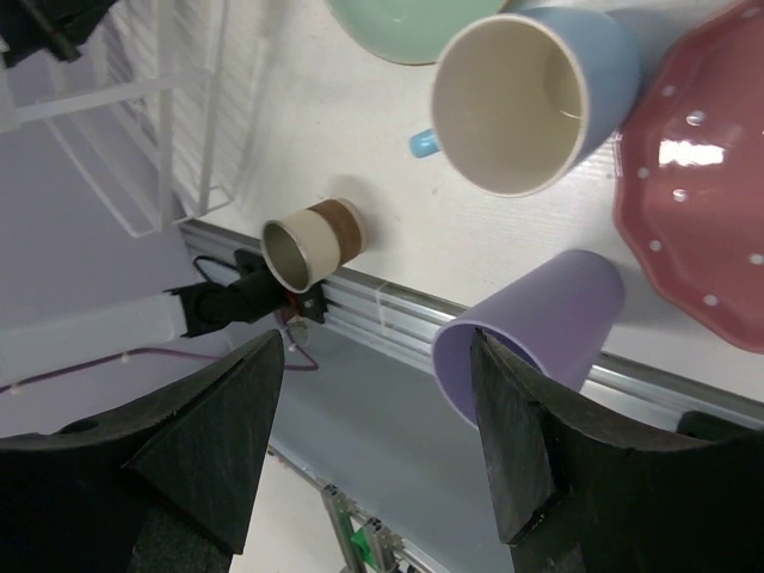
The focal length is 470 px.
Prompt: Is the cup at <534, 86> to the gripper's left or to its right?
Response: right

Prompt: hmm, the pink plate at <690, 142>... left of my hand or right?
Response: right

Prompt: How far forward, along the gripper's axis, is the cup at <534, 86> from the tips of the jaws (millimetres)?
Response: around 191 mm

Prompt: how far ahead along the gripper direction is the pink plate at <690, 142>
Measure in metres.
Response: around 0.139 m

